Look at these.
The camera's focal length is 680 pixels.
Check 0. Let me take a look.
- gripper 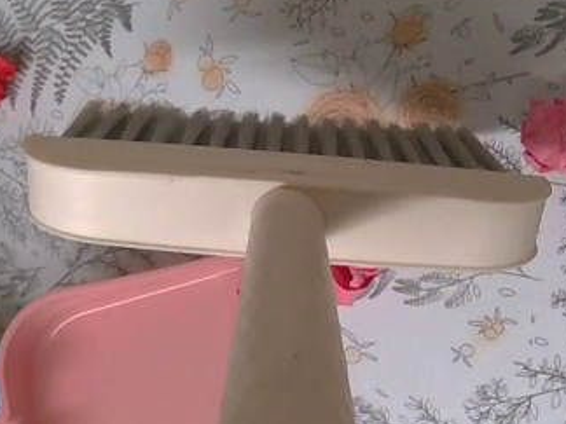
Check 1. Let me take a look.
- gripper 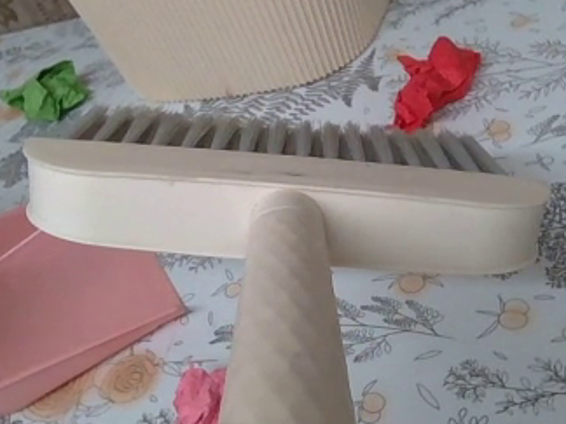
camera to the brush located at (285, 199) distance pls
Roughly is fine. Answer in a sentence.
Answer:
The brush located at (285, 199) sits about 0.18 meters away.
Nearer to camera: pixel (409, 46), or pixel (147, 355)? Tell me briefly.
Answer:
Pixel (147, 355), I think.
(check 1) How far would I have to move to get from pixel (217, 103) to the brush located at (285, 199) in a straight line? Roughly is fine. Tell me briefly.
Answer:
Estimated: 0.30 meters.
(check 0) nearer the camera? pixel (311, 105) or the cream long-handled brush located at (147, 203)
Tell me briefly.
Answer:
Going with the cream long-handled brush located at (147, 203).
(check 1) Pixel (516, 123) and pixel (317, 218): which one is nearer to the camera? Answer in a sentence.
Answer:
That would be pixel (317, 218).
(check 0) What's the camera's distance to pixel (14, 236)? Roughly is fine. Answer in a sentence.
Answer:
It's roughly 0.42 meters from the lens.
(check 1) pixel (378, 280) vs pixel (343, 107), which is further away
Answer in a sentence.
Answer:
Pixel (343, 107), it's more distant.
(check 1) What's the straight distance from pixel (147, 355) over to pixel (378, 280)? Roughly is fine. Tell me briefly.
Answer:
0.12 meters
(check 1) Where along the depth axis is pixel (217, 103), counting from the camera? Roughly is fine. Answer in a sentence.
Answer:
It's roughly 0.47 meters from the lens.
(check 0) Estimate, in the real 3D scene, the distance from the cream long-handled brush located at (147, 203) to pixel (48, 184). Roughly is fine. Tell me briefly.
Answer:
Estimated: 0.03 meters.
